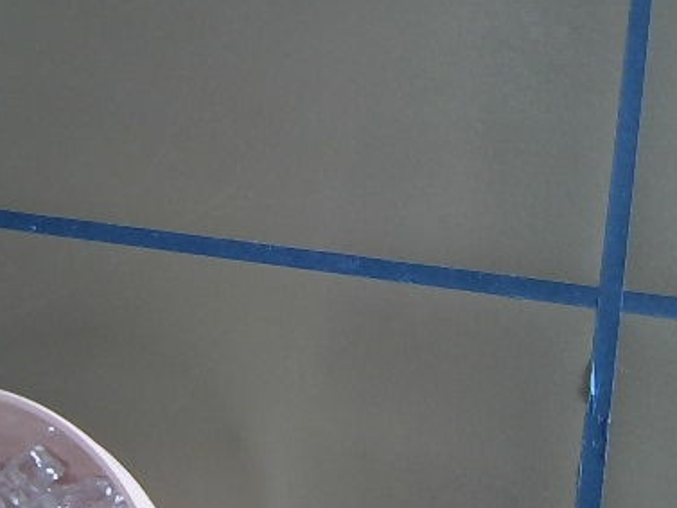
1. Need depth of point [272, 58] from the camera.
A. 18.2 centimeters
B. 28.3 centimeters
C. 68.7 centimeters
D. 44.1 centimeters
D
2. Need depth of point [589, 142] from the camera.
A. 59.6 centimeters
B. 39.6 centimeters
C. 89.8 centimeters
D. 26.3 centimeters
B
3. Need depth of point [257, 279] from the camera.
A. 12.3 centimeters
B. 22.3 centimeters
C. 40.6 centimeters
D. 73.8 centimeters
C
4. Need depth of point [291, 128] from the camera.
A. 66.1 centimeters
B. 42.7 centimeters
B
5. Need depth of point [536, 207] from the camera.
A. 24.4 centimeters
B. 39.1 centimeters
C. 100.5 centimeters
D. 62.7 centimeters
B
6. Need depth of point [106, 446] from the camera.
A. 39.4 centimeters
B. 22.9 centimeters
A
